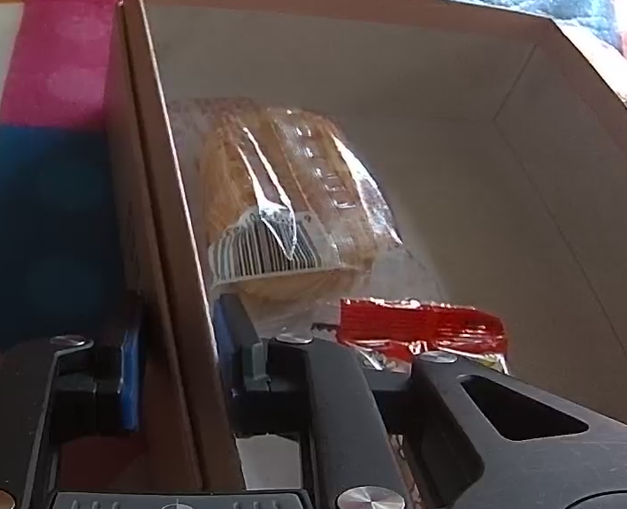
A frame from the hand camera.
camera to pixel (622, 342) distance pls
That's 23.6 cm.
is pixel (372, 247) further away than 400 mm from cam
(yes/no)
no
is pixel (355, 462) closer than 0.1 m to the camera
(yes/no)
yes
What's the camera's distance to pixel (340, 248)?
Roughly 19.0 cm.
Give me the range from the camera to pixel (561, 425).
8.3 cm.
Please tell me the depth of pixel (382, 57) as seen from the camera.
It's 26.1 cm away.
